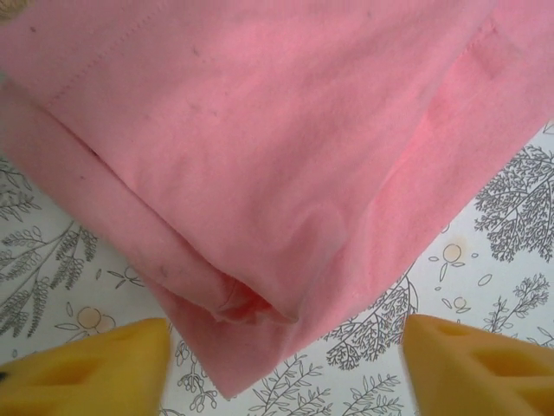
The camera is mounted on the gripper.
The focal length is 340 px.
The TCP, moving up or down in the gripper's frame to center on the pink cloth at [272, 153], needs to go 0.04 meters up.
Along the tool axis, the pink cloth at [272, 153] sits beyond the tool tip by 0.05 meters.
